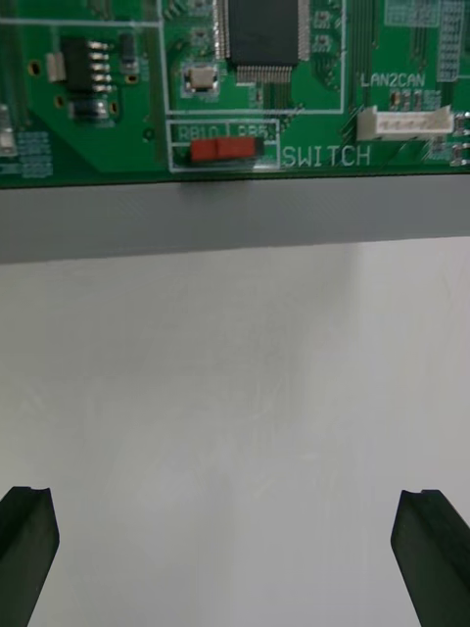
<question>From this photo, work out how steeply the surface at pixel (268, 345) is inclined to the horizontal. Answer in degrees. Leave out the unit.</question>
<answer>0</answer>
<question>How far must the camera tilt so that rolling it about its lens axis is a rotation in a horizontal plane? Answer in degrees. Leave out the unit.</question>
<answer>16</answer>
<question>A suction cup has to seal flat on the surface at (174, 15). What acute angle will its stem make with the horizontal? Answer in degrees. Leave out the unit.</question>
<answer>89</answer>
